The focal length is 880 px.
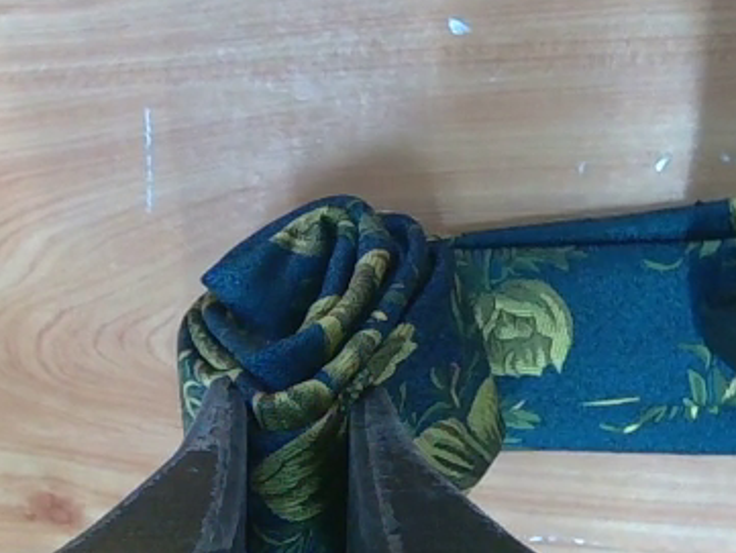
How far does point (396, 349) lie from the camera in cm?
14.4

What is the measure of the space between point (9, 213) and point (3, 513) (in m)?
0.089

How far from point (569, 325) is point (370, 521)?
10.0 cm

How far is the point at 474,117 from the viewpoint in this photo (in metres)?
0.177

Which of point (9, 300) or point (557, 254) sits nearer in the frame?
point (557, 254)

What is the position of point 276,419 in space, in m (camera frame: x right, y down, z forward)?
(-0.013, 0.021, 0.127)

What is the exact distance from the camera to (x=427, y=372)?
6.04 inches

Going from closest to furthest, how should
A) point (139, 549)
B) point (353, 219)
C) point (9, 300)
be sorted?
point (139, 549) < point (353, 219) < point (9, 300)

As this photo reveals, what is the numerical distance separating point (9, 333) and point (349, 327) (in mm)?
114

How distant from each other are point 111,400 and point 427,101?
0.107m

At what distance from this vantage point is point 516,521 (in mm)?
211

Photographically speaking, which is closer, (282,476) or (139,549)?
(139,549)

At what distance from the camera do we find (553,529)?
0.691 ft

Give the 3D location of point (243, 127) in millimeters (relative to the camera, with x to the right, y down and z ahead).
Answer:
(-26, -31, 185)

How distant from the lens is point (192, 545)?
80mm

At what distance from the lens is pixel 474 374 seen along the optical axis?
0.549ft

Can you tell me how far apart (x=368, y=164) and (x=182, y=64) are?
4.4 centimetres

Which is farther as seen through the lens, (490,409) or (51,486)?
(51,486)

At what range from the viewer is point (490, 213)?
18.4 centimetres

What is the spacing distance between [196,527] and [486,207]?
0.373 ft

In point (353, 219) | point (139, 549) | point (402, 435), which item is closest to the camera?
point (139, 549)

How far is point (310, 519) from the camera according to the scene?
131 mm

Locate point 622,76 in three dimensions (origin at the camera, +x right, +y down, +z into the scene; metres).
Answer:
(0.048, -0.038, 0.171)
